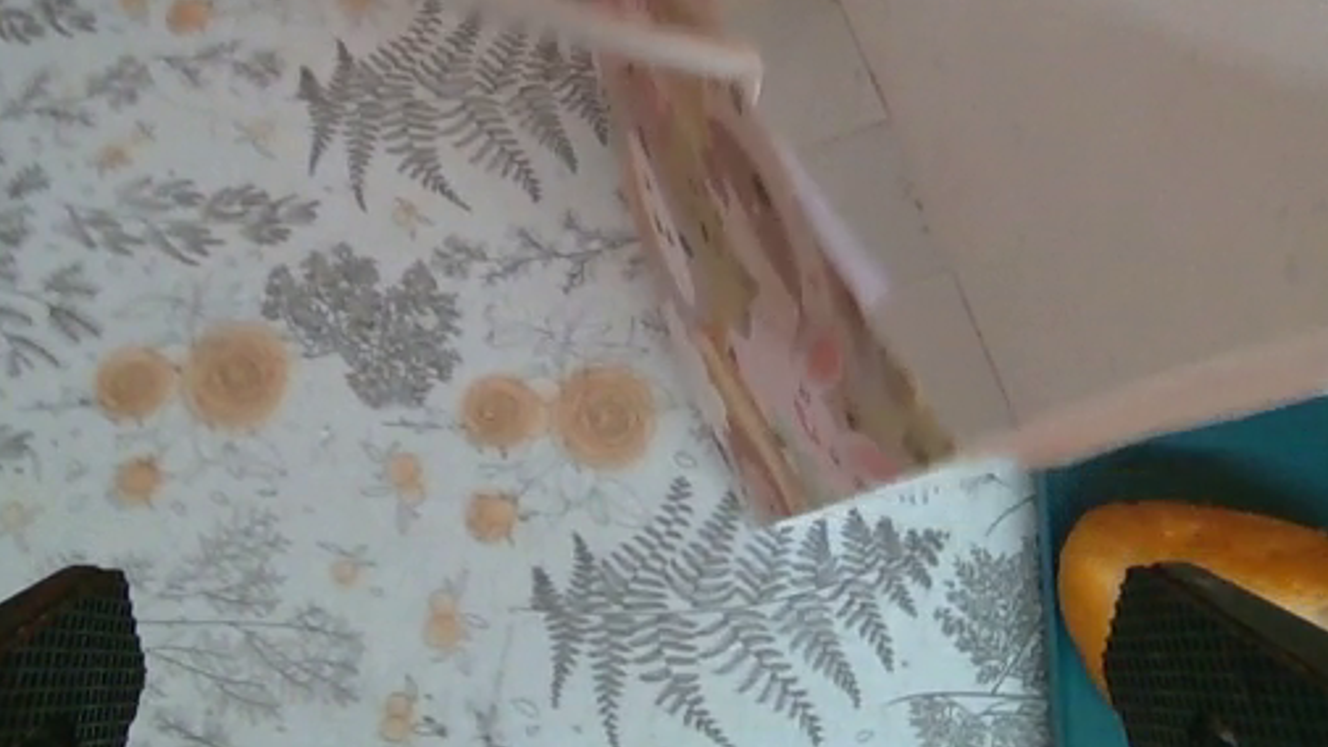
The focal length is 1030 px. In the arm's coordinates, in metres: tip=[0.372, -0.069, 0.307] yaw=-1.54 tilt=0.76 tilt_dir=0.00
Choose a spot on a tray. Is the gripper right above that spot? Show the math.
Tray: pixel (1289, 461)
Spot straight below the gripper: (598, 587)
Offset right in the picture ≈ 0.262 m
Offset up in the picture ≈ 0.044 m
Picture right, in the arm's axes = (cos(yaw), sin(yaw)) = (cos(-1.54), sin(-1.54)) = (0.031, -1.000)
Picture up, in the arm's axes = (-sin(yaw), cos(yaw)) = (1.000, 0.031)
Move = offset right · picture right + offset up · picture up = 0.262 · (0.031, -1.000) + 0.044 · (1.000, 0.031) = (0.052, -0.261) m
Target = tip + move = (0.372, -0.069) + (0.052, -0.261) = (0.424, -0.330) m
Distance to move = √(0.052² + (-0.261)²) = 0.266 m
Lined up (within 0.02 m)? 0.266 ≥ 0.02, so no
